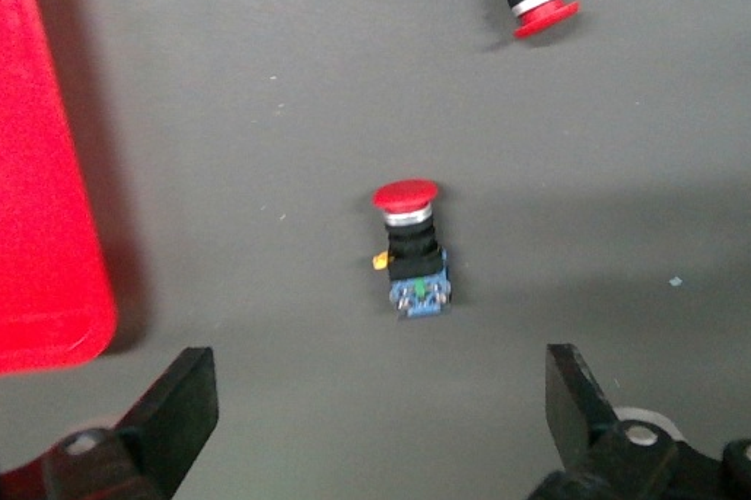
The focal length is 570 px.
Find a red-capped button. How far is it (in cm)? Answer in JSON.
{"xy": [403, 196], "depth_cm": 32.2}
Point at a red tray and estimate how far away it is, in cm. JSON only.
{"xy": [29, 301], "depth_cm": 36.8}
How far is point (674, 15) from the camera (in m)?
0.323
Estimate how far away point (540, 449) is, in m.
0.388
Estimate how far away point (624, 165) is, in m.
0.343
